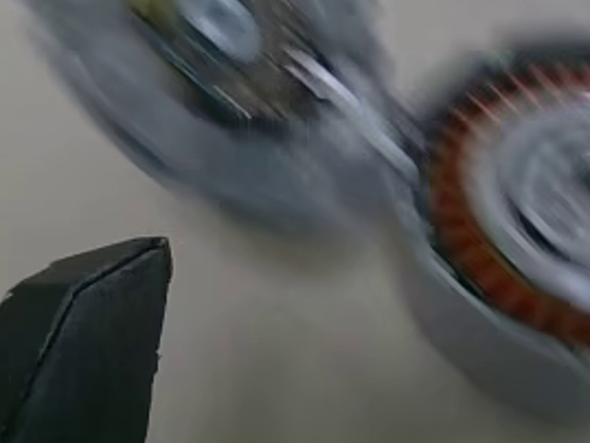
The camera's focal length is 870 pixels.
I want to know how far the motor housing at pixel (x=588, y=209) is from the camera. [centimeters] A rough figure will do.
17 centimeters
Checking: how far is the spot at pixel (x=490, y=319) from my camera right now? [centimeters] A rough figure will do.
15 centimeters
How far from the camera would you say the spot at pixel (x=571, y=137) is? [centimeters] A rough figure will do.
18 centimeters
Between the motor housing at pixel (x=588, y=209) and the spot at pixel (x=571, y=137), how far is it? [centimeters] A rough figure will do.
2 centimeters
